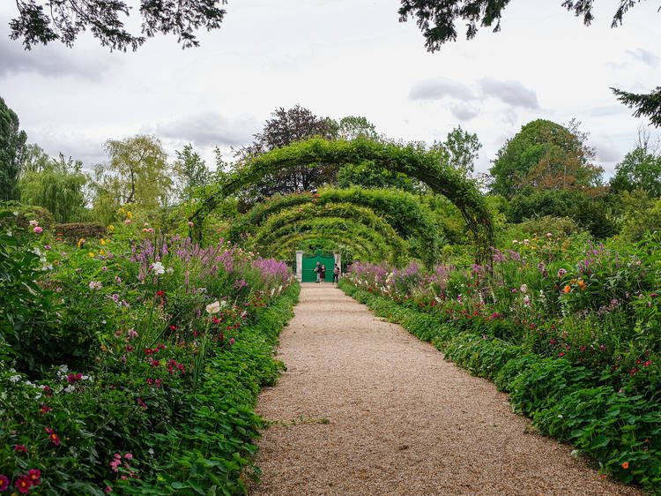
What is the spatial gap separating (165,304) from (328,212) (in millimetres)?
10186

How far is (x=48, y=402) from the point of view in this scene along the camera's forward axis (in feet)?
6.03

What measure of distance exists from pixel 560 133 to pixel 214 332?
3866 centimetres

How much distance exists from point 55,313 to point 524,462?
9.57 feet

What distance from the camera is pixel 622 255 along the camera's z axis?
385cm

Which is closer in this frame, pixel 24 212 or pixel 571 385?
pixel 571 385

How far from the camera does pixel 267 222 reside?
1377 cm

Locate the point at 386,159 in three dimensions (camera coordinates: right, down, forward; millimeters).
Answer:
(949, -1502, 7672)

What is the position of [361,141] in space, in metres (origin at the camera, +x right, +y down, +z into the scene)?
(0.52, -1.78, 7.58)

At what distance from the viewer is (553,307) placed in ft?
14.6

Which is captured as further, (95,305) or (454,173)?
(454,173)

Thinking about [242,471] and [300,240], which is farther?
[300,240]

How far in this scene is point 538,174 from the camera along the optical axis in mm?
32906

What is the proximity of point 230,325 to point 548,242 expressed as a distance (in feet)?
15.5

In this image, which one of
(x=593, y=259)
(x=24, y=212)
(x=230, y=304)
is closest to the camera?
(x=593, y=259)

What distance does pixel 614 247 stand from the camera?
410 centimetres

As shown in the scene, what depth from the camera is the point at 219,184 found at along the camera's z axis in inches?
307

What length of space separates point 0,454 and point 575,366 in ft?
12.2

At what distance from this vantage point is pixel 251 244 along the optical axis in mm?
12039

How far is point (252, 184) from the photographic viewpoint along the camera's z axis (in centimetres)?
830

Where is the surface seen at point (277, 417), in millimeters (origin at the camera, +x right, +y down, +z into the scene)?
(-425, 1351, 3602)

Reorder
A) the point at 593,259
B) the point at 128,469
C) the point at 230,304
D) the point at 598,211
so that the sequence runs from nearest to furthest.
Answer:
1. the point at 128,469
2. the point at 593,259
3. the point at 230,304
4. the point at 598,211

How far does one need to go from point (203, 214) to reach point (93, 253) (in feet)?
11.4
